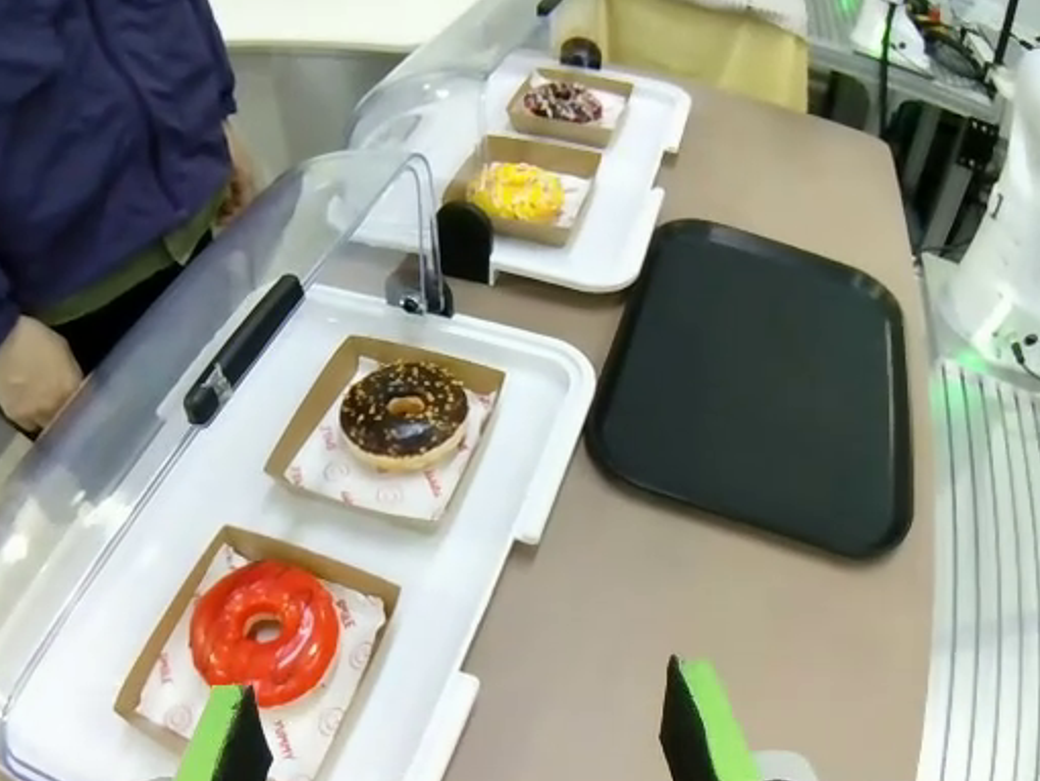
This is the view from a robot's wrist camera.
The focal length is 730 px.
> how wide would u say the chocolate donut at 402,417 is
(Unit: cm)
9.2 centimetres
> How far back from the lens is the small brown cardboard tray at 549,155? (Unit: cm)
73.2 centimetres
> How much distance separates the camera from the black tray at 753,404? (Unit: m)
0.550 metres
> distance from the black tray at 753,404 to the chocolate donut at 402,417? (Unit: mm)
282 millimetres
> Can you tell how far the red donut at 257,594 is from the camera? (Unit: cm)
44.0 centimetres
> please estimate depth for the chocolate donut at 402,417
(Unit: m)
0.532 metres
